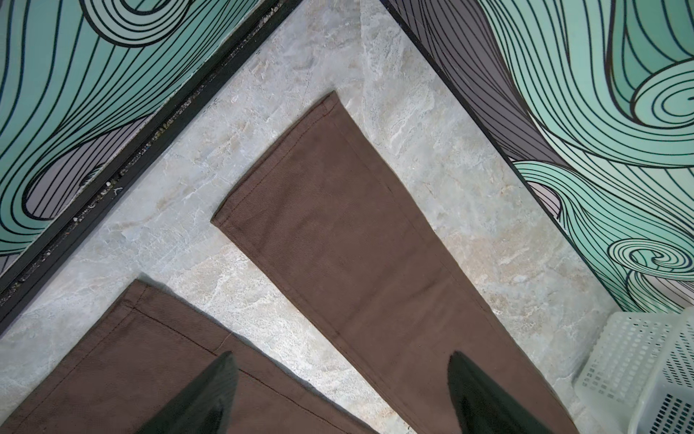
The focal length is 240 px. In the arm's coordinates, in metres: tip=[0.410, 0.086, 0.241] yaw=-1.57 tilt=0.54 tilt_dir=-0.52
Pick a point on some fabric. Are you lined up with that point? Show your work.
Fabric: pixel (321, 216)
Going straight down, the gripper lands at: (287, 265)
Offset right in the picture ≈ 0.046 m
Offset up in the picture ≈ 0.060 m
Picture right, in the arm's axes = (cos(yaw), sin(yaw)) = (cos(-1.57), sin(-1.57)) = (0.001, -1.000)
Picture up, in the arm's axes = (-sin(yaw), cos(yaw)) = (1.000, 0.001)
Move = offset right × picture right + offset up × picture up = 0.046 × (0.001, -1.000) + 0.060 × (1.000, 0.001) = (0.060, -0.046) m
Target = tip + move = (0.410, 0.086) + (0.060, -0.046) = (0.470, 0.040) m
Length of the move = √(0.060² + (-0.046)²) = 0.076 m
Lined up (within 0.02 m)? 0.076 ≥ 0.02, so no
